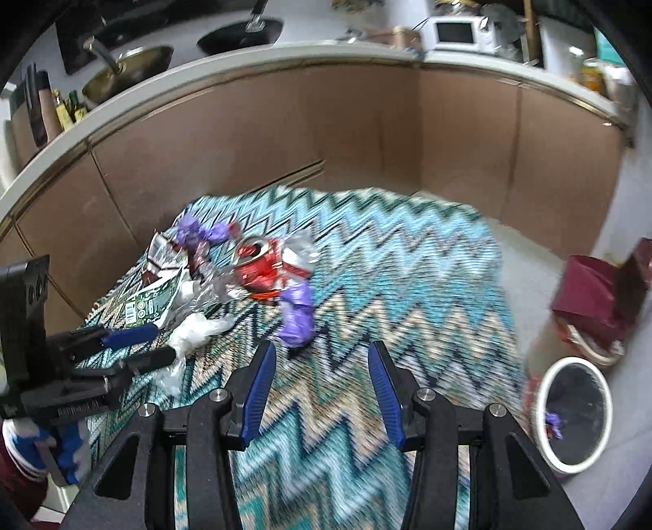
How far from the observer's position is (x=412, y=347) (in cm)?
21.3

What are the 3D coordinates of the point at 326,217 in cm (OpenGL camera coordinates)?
(0.7, 10.4, -38.4)

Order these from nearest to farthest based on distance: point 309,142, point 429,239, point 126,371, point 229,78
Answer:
point 126,371 → point 429,239 → point 229,78 → point 309,142

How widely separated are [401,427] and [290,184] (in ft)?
2.372

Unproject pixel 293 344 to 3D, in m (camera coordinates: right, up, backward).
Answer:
(-0.025, -0.054, -0.217)

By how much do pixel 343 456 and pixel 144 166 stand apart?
61.4 centimetres

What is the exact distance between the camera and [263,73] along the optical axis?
449mm

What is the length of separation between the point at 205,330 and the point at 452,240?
322 mm

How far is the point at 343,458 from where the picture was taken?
15.7 cm

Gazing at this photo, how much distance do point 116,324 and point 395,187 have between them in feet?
3.606

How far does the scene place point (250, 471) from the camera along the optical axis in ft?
0.510

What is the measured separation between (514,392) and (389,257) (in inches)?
8.29

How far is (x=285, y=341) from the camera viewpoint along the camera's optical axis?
0.713 feet

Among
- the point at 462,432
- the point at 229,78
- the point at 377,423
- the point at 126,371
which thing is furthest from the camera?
the point at 229,78

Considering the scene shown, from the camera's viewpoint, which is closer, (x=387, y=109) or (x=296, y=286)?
(x=296, y=286)

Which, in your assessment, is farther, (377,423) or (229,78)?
(229,78)

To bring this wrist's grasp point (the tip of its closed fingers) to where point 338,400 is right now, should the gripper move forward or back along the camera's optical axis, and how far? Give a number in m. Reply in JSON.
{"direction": "forward", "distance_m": 0.063}

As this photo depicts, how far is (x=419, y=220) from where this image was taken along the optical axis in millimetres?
342

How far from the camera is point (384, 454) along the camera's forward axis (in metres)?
0.153

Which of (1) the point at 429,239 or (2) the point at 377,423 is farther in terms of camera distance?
(1) the point at 429,239

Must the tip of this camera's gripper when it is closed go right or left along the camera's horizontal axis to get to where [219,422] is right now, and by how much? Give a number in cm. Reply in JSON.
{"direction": "left", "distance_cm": 3.3}

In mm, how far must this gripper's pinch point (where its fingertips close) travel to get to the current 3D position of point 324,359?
98

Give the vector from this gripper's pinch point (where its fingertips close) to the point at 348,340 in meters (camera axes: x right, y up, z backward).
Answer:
(0.024, -0.017, -0.102)

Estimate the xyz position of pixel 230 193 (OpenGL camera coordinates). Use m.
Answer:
(-0.235, 0.233, -0.588)

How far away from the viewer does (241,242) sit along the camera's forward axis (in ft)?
1.023

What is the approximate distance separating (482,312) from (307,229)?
0.265m

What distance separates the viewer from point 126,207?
42.3cm
